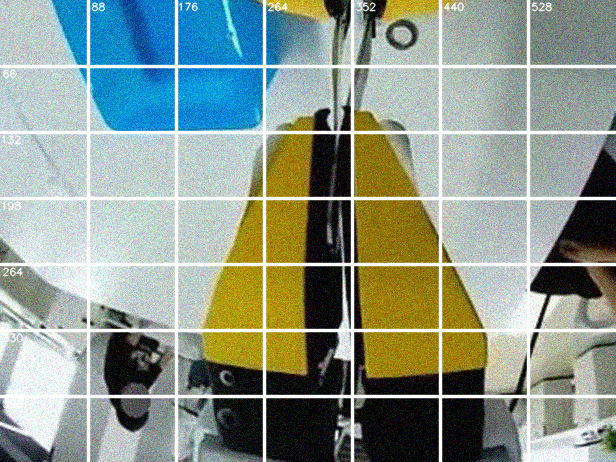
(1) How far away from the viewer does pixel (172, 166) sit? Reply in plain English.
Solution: From the lens, pixel (172, 166) is about 32.2 centimeters away.
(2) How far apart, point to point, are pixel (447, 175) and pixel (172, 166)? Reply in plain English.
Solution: Pixel (447, 175) and pixel (172, 166) sit about 24.1 centimeters from each other.
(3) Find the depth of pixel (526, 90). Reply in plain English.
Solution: Along the camera's viewing axis, pixel (526, 90) is 18.5 centimeters out.
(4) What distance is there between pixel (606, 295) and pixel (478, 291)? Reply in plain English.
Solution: Straight-line distance, pixel (606, 295) to pixel (478, 291): 48.4 centimeters.
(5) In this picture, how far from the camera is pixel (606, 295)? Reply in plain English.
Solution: The distance from the camera to pixel (606, 295) is 58.8 centimeters.
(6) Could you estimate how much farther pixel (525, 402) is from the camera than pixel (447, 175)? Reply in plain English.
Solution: Pixel (525, 402) sits deeper in the scene than pixel (447, 175), by 328.4 centimeters.
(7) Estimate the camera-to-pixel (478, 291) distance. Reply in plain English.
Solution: Pixel (478, 291) appears at a camera distance of 39.2 centimeters.
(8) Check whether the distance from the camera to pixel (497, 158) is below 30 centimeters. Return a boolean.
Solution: True
